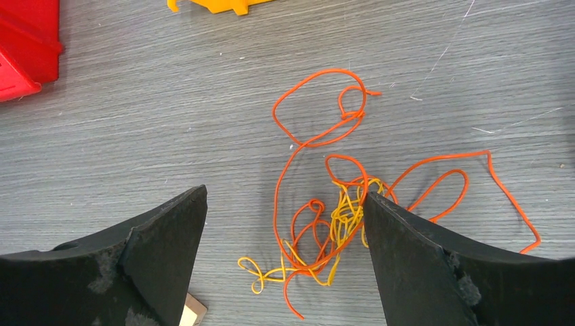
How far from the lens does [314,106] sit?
0.740ft

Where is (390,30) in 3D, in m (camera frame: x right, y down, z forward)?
(0.076, -0.100, 0.219)

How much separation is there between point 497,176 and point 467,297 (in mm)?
156

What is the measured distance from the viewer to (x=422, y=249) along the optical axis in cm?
8.4

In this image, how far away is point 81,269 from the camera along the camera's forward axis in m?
0.061

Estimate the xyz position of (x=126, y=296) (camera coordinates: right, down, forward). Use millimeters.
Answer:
(-44, 36, 78)

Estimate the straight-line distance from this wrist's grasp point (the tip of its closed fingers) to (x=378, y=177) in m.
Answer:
0.086

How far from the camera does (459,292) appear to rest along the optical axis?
66mm

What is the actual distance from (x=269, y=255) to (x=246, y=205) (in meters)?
0.041

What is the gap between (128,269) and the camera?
7.8 centimetres

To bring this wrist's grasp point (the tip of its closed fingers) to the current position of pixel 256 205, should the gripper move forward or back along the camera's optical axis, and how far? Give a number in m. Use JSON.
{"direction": "forward", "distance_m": 0.076}

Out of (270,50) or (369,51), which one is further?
(270,50)

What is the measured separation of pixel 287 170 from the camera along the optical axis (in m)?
0.224

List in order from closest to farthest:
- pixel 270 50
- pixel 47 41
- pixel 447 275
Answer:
1. pixel 447 275
2. pixel 270 50
3. pixel 47 41

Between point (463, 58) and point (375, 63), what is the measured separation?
0.059 meters

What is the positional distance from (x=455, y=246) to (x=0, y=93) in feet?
1.273

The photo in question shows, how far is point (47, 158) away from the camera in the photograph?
294 mm

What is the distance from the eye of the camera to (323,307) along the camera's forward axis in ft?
0.660

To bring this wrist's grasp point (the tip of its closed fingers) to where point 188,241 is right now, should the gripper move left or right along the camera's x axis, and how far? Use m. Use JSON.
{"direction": "left", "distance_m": 0.040}

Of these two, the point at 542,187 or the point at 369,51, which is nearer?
the point at 542,187

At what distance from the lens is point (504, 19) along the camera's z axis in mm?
199

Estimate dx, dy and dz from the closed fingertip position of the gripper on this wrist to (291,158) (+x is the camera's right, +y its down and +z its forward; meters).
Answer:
(0.005, -0.021, 0.074)

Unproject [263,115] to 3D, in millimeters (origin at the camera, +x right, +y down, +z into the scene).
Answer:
(-21, -39, 236)

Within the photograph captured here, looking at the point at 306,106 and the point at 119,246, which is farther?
the point at 306,106

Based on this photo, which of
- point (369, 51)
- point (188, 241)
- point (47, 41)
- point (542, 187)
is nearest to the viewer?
point (188, 241)

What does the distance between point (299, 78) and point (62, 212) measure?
0.839 ft

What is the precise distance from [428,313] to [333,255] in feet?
0.390
